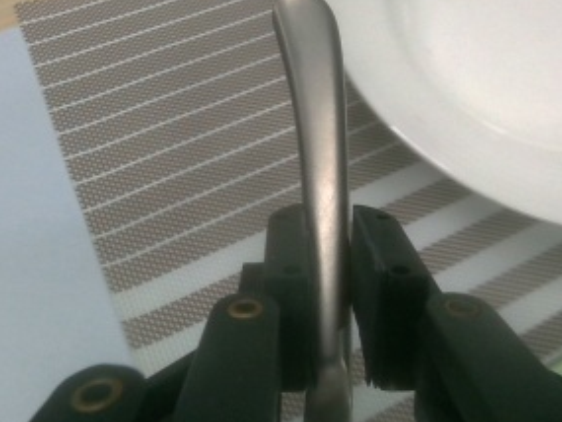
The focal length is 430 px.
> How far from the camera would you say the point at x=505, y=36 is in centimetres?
20.0cm.
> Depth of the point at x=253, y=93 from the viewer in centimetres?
19.4cm.
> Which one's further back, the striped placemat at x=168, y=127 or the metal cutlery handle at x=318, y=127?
The striped placemat.
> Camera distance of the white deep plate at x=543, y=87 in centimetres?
19.1cm.
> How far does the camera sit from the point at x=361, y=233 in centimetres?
8.9cm.
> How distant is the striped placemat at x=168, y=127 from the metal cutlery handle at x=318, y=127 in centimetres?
10.6cm.
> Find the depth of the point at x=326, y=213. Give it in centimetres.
9.5cm.
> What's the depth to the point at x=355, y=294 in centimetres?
8.8cm.
